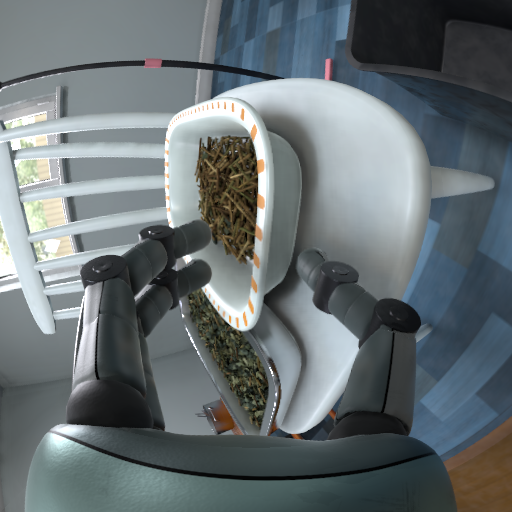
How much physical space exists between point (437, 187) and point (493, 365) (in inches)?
19.99

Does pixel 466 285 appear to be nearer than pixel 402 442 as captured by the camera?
No

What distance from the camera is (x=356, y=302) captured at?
0.089 meters

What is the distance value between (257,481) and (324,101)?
0.178 meters

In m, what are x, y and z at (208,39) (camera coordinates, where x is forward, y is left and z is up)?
(1.114, 0.306, 1.394)

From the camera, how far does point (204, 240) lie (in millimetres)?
115

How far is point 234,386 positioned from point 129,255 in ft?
1.022

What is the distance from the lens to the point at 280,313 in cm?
23.2

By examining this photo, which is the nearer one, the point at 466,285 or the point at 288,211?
the point at 288,211

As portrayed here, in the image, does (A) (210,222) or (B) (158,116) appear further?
(B) (158,116)

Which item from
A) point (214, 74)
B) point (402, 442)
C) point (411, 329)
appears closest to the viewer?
point (402, 442)

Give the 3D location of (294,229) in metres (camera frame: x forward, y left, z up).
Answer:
(0.175, -0.028, 0.019)

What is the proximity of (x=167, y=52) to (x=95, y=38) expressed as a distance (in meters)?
0.477

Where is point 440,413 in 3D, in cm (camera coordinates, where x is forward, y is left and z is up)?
(44.6, -52.1, -44.5)

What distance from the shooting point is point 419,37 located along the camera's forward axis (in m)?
0.249

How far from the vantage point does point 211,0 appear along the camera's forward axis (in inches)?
37.22

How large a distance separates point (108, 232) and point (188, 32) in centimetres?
143.4

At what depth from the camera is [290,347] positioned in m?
0.201

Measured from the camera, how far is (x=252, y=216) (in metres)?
0.193

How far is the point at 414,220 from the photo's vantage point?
0.351 ft

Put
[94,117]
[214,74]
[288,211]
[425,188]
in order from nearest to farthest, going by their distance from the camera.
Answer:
[425,188]
[288,211]
[94,117]
[214,74]

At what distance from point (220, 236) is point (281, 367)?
0.142 metres

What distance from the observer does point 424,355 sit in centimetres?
50.6
